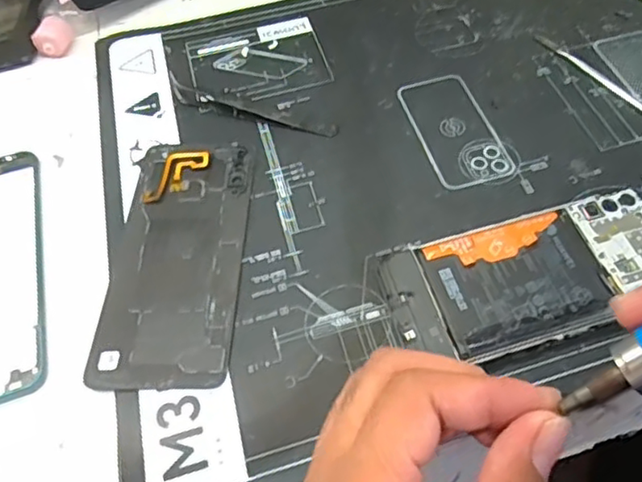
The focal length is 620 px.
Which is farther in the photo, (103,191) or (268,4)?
(268,4)

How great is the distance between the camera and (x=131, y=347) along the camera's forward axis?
0.321 m

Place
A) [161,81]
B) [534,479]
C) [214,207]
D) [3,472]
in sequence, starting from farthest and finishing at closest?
[161,81] → [214,207] → [3,472] → [534,479]

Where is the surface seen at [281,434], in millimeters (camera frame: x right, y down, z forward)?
(-17, 86, 295)

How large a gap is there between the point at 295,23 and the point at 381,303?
0.775ft

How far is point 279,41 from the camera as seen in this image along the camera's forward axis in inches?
17.42

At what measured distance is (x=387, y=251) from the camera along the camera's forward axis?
0.338m

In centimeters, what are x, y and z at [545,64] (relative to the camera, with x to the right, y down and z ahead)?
(15.5, -12.1, 40.9)

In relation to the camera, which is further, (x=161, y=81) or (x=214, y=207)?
(x=161, y=81)

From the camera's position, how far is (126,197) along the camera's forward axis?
1.228 feet

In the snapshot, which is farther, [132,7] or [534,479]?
[132,7]

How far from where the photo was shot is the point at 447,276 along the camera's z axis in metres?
0.320

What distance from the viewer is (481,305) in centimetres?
31.0

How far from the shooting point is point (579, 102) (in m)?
0.389

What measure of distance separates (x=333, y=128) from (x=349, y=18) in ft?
0.374

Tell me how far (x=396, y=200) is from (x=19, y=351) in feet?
0.697

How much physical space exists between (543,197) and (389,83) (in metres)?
0.129

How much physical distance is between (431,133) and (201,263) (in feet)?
0.530

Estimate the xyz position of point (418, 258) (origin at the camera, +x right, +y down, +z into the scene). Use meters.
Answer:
(0.052, 0.008, 0.329)

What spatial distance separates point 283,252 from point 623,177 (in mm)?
202

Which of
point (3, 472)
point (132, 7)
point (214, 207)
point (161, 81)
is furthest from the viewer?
point (132, 7)

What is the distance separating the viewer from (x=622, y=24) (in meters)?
0.424

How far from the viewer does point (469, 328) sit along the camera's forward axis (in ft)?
0.999
